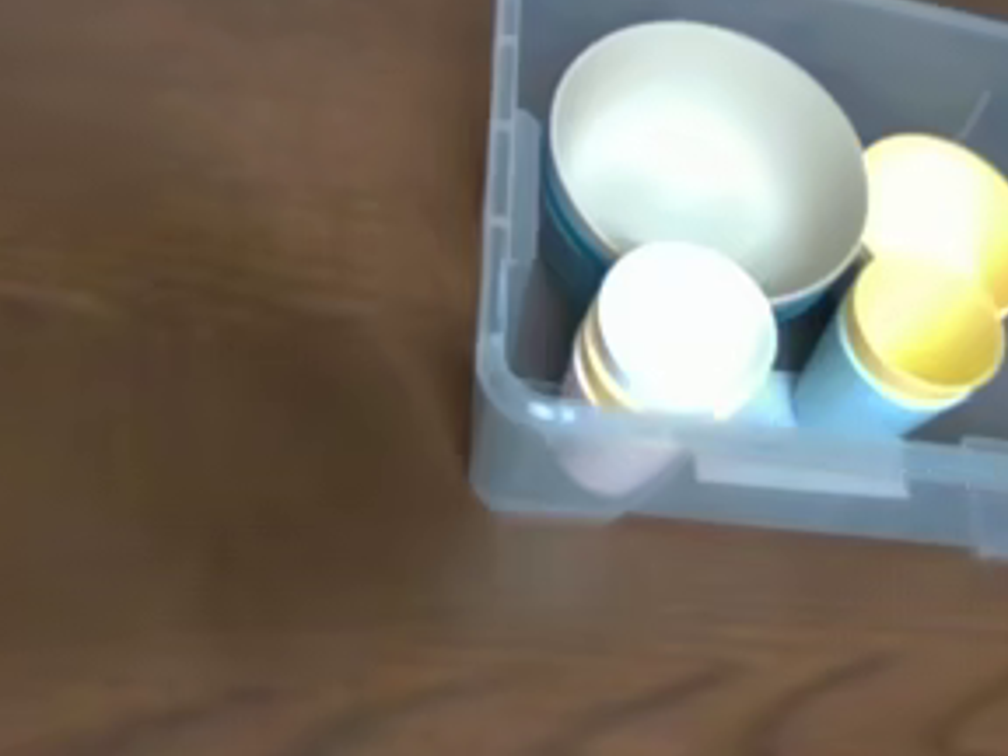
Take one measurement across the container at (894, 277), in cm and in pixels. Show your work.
Actual size ≈ 28.0 cm
Endpoints: (870, 537), (920, 4)
Apparent size = sqrt((920 - 870)^2 + (537 - 4)^2) = 535 px
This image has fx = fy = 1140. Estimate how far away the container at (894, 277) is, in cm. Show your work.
Depth = focal length * actual size / apparent size = 1140 * 28.0 / 535 = 59.7 cm
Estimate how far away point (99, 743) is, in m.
0.455
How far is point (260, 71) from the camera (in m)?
0.631
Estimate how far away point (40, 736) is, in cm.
45.1
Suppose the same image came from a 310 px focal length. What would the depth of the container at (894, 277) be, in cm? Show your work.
Depth = focal length * actual size / apparent size = 310 * 28.0 / 535 = 16.2 cm
